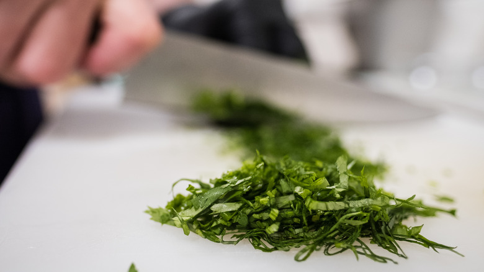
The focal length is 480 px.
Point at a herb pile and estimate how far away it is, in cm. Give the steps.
Pixel: (293, 192)
Edges: (176, 182), (457, 252)
Apparent span = sqrt((457 - 176)**2 + (252 - 182)**2) = 290 px
True span ~ 10.1 cm
Distance = focal length * true span / apparent span = 480 * 10.1 / 290 = 16.7 cm
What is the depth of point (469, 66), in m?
0.388
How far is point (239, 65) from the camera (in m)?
0.337
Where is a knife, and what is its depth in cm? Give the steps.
Pixel: (256, 81)
Edges: (129, 71), (437, 113)
Apparent span = sqrt((437 - 129)**2 + (113 - 71)**2) = 311 px
True span ~ 21.9 cm
Distance = focal length * true span / apparent span = 480 * 21.9 / 311 = 33.8 cm
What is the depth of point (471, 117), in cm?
33.8
